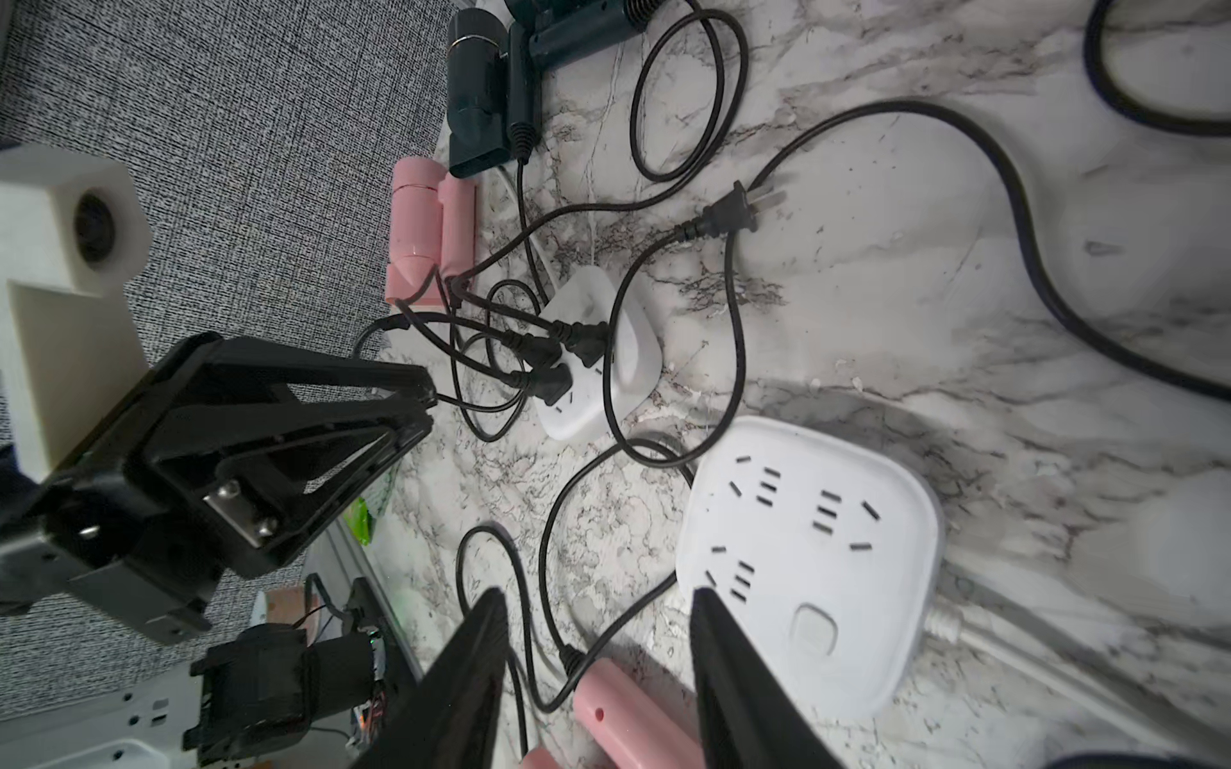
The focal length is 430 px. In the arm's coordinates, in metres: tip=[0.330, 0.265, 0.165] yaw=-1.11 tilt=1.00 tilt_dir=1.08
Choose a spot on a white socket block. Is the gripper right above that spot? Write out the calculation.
White socket block: pixel (810, 537)
Where the gripper would land: (797, 570)
Gap right in the picture ≈ 0.007 m
Gap up in the picture ≈ 0.012 m
Picture right, in the arm's axes = (cos(yaw), sin(yaw)) = (cos(-1.11), sin(-1.11)) = (0.445, -0.896)
Picture up, in the arm's axes = (-sin(yaw), cos(yaw)) = (0.896, 0.445)
Move = gap right × picture right + gap up × picture up = 0.007 × (0.445, -0.896) + 0.012 × (0.896, 0.445) = (0.014, -0.001) m
Target = tip + move = (0.330, 0.265) + (0.014, -0.001) = (0.344, 0.264) m
Distance to move = √(0.014² + (-0.001)²) = 0.014 m
Lined up (within 0.02 m)? 0.014 < 0.02, so yes
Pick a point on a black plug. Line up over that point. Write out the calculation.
Black plug: pixel (549, 380)
Where the gripper would land: (797, 570)
Gap right in the picture ≈ -0.139 m
Gap up in the picture ≈ 0.099 m
Picture right, in the arm's axes = (cos(yaw), sin(yaw)) = (cos(-1.11), sin(-1.11)) = (0.445, -0.896)
Picture up, in the arm's axes = (-sin(yaw), cos(yaw)) = (0.896, 0.445)
Move = gap right × picture right + gap up × picture up = -0.139 × (0.445, -0.896) + 0.099 × (0.896, 0.445) = (0.027, 0.169) m
Target = tip + move = (0.330, 0.265) + (0.027, 0.169) = (0.357, 0.434) m
Distance to move = √(0.027² + 0.169²) = 0.171 m
Already lined up (within 0.02 m)? 0.171 ≥ 0.02, so no
